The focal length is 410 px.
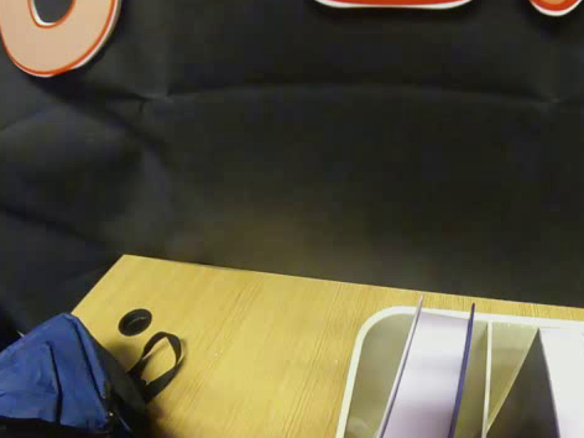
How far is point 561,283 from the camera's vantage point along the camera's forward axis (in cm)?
39.6

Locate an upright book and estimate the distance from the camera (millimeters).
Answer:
(412,432), 129 millimeters

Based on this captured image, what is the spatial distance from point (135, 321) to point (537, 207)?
53.3 centimetres

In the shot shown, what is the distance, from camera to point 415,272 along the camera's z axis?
47.1cm

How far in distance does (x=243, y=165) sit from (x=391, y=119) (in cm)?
16.3

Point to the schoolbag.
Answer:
(35, 395)

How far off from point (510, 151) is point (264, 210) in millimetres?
273

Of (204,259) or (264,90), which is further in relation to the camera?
(204,259)

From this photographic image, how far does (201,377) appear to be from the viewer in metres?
0.428

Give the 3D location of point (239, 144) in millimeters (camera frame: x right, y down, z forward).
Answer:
(-53, -84, 384)

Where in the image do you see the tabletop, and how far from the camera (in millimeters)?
[264, 358], 442 millimeters

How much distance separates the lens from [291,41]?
0.942 ft

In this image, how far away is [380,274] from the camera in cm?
49.6

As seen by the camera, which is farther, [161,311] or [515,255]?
[161,311]

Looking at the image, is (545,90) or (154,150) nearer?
(545,90)

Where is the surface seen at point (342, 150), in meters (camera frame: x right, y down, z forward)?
(0.044, -0.072, 0.355)

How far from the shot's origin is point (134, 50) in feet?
1.067

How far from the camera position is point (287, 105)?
0.335 metres

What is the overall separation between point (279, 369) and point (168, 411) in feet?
0.474

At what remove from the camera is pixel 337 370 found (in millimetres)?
411
